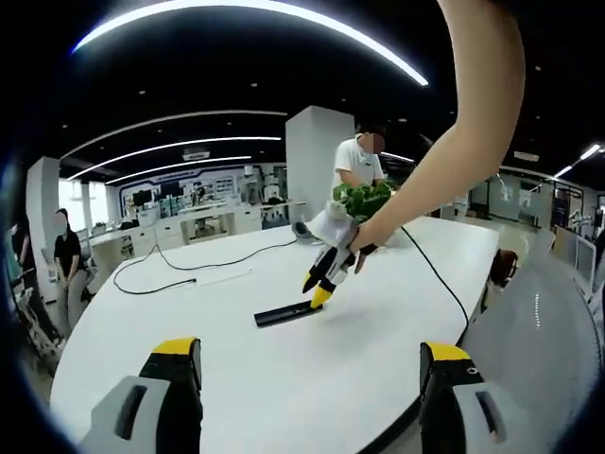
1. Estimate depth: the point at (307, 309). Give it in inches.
Around 16.3 inches
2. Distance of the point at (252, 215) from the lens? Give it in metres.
Around 2.780 metres
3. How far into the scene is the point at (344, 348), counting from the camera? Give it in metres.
Around 0.311 metres
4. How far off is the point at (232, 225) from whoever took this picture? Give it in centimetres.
Around 278.0 centimetres
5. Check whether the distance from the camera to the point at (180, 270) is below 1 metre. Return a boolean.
True
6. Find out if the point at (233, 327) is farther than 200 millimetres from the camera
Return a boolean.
True
